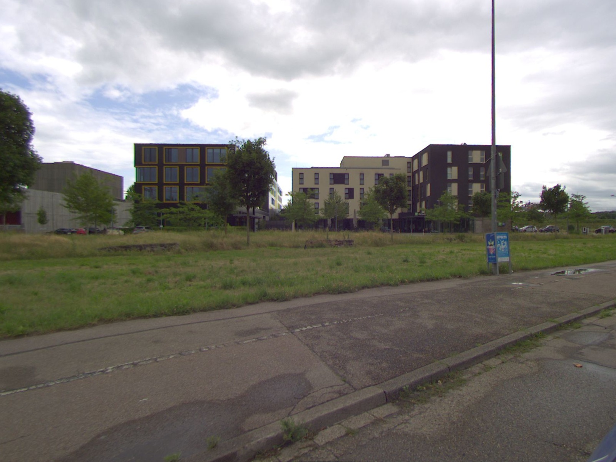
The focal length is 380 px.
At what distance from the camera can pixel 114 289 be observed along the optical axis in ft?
27.9

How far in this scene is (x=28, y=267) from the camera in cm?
1338

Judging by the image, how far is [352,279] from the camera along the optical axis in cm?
862

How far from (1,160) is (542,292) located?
19491 millimetres

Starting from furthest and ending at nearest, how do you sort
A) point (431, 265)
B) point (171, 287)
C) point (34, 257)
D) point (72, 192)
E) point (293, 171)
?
1. point (293, 171)
2. point (72, 192)
3. point (34, 257)
4. point (431, 265)
5. point (171, 287)

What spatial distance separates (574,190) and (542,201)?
3.22 m

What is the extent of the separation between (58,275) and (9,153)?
29.5 feet

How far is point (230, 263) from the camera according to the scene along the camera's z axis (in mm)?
14101

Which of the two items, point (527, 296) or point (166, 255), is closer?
point (527, 296)

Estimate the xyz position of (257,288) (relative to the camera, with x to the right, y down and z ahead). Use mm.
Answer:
(-1009, 1103, 7758)

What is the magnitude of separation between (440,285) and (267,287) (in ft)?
13.6

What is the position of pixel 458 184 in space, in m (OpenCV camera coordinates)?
(28.30, -8.33, 70.22)

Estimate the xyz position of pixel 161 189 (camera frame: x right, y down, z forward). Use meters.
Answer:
(-26.30, -7.13, 69.98)

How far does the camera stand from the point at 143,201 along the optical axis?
70.2m

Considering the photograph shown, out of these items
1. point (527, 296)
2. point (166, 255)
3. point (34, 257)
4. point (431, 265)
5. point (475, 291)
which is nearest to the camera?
point (527, 296)

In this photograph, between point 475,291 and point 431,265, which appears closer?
point 475,291

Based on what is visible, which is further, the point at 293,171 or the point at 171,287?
the point at 293,171

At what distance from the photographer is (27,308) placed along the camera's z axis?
6.62 m

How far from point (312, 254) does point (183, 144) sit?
5870cm

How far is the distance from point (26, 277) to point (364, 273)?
8970mm

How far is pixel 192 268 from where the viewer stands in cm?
1278

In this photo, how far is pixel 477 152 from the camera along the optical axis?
230 feet

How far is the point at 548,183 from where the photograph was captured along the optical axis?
41622mm
